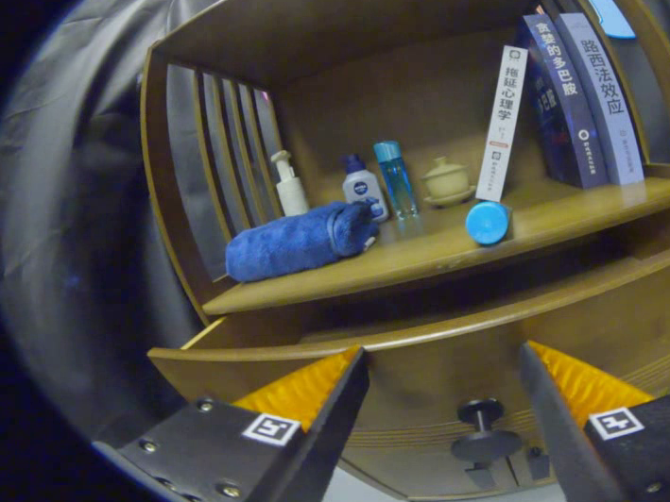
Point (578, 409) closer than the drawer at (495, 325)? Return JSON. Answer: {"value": true}
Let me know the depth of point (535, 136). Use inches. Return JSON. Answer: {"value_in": 16.4}
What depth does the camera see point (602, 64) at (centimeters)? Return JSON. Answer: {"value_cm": 17.4}
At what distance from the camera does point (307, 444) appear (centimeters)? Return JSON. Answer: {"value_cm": 7.5}
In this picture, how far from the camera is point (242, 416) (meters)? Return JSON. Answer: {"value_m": 0.082}
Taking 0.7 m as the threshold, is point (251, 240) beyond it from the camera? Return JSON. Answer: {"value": false}
